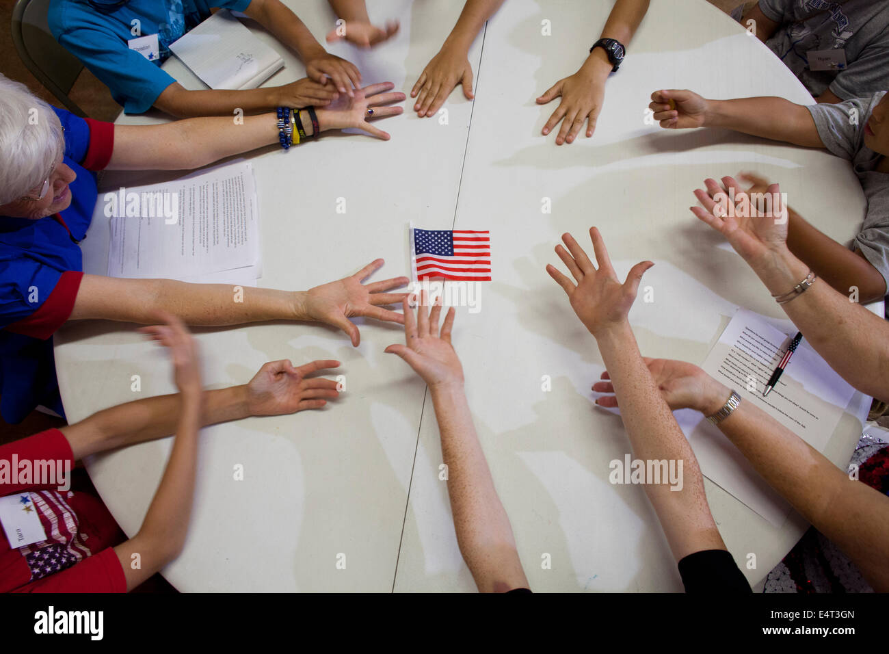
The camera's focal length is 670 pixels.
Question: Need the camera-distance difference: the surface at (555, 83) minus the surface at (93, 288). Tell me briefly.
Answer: That's about 9.5 inches.

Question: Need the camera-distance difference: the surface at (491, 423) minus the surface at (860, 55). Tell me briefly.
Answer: That's about -12.3 inches.

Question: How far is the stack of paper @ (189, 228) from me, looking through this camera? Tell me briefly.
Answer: It's roughly 43.2 inches from the lens.

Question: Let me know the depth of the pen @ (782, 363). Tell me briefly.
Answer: Roughly 39.6 inches from the viewpoint.

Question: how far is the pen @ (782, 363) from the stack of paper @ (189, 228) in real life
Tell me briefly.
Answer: I get 37.8 inches.

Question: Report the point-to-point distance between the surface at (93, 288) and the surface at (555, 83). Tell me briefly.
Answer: It comes to 33.4 inches.

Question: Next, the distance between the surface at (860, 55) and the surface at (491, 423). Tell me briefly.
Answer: Close to 40.7 inches.

